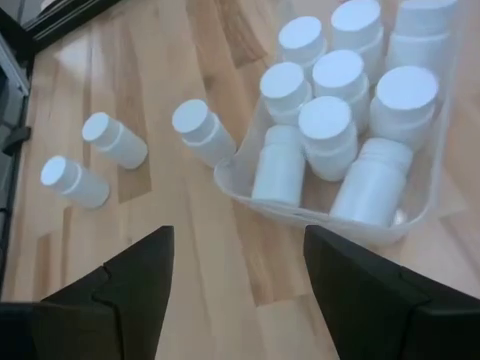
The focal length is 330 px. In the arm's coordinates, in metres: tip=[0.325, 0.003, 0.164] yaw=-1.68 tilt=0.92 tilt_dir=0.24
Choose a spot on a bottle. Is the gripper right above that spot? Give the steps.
Bottle: at (369, 196)
Spot straight below the gripper: (315, 302)
Offset right in the picture ≈ 0.052 m
Offset up in the picture ≈ 0.061 m
Picture right, in the arm's axes = (cos(yaw), sin(yaw)) = (cos(-1.68), sin(-1.68)) = (-0.109, -0.994)
Picture up, in the arm's axes = (-sin(yaw), cos(yaw)) = (0.994, -0.109)
Move = offset right × picture right + offset up × picture up = 0.052 × (-0.109, -0.994) + 0.061 × (0.994, -0.109) = (0.055, -0.058) m
Goal = tip + move = (0.325, 0.003) + (0.055, -0.058) = (0.380, -0.055) m
Length of the move = √(0.055² + (-0.058)²) = 0.080 m
Lined up (within 0.02 m)? 0.080 ≥ 0.02, so no
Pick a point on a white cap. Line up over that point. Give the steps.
White cap: at (355, 19)
Spot straight below the gripper: (315, 302)
Offset right in the picture ≈ 0.070 m
Offset up in the picture ≈ 0.195 m
Picture right, in the arm's axes = (cos(yaw), sin(yaw)) = (cos(-1.68), sin(-1.68)) = (-0.109, -0.994)
Picture up, in the arm's axes = (-sin(yaw), cos(yaw)) = (0.994, -0.109)
Move = offset right × picture right + offset up × picture up = 0.070 × (-0.109, -0.994) + 0.195 × (0.994, -0.109) = (0.186, -0.091) m
Goal = tip + move = (0.325, 0.003) + (0.186, -0.091) = (0.511, -0.088) m
Length of the move = √(0.186² + (-0.091)²) = 0.207 m
Lined up before moving (within 0.02 m)? 0.207 ≥ 0.02, so no
